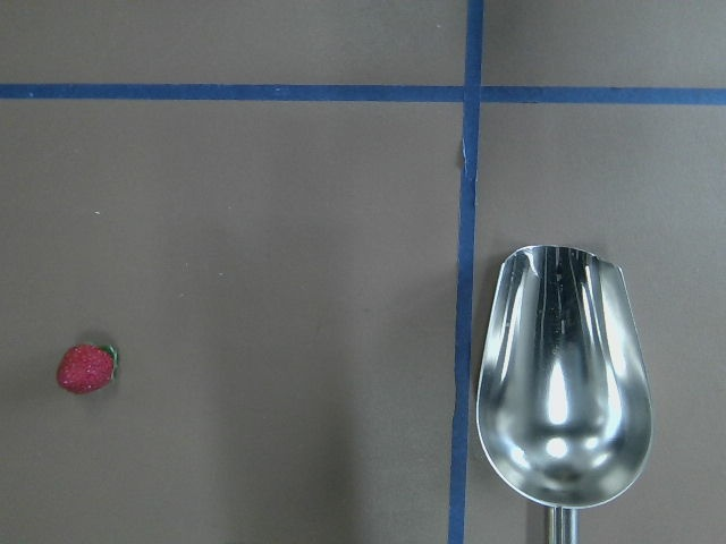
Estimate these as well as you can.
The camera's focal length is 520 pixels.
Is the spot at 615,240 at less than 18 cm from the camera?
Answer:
no
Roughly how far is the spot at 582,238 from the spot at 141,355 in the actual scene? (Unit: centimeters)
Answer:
about 29.7 cm
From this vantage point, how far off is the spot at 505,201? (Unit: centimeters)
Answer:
about 33.3 cm
